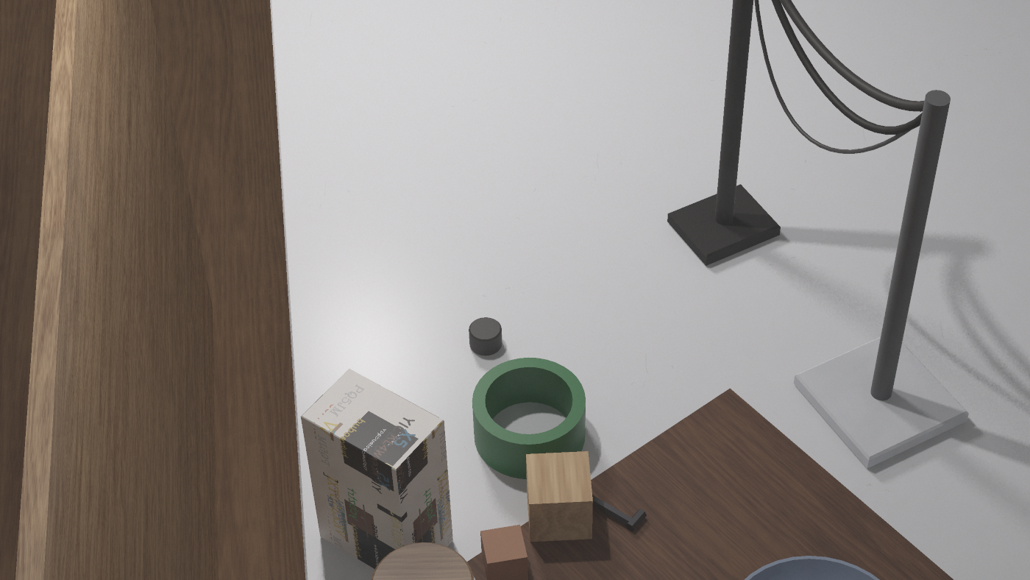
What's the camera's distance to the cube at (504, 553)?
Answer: 149 cm
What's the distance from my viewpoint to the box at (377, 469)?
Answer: 141 cm
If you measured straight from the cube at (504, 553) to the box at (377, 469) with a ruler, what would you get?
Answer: 15 cm
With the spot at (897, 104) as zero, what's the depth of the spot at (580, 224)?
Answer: 38 cm
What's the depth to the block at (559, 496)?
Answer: 151 cm
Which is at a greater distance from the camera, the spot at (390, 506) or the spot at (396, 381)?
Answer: The spot at (396, 381)
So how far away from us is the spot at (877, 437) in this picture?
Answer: 159 cm
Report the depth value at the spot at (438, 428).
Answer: 143 cm
